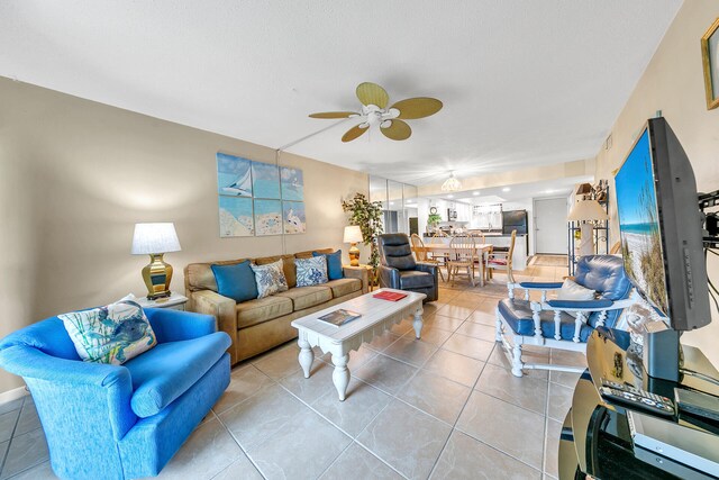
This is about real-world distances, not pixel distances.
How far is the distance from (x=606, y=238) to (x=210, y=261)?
504 cm

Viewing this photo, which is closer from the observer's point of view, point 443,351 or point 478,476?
point 478,476

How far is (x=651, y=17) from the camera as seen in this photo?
1.47 meters

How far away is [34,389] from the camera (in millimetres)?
1157

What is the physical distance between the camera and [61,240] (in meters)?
2.01

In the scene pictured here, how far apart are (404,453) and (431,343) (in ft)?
4.11

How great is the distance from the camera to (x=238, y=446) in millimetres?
1375

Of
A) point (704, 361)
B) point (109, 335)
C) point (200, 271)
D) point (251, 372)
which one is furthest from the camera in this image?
point (200, 271)

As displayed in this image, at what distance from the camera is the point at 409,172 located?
511 cm

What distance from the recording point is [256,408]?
65.4 inches

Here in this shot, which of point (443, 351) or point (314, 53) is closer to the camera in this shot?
point (314, 53)

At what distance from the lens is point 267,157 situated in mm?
3424

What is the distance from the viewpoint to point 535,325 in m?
1.82

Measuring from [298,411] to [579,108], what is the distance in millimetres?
3739

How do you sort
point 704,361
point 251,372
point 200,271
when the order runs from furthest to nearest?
point 200,271
point 251,372
point 704,361

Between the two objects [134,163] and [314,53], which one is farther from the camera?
[134,163]

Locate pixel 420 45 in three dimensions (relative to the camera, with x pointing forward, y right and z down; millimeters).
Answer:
(1621, 397, -1261)

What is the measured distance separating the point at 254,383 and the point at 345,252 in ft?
9.82

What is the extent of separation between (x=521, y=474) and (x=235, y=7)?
273 centimetres

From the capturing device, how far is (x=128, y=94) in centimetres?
209

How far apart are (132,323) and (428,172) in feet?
16.3

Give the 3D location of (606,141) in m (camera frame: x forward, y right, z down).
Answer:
(3.43, 3.39, -1.36)

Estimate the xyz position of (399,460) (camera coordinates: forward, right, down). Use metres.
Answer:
(1.26, 0.20, 1.11)
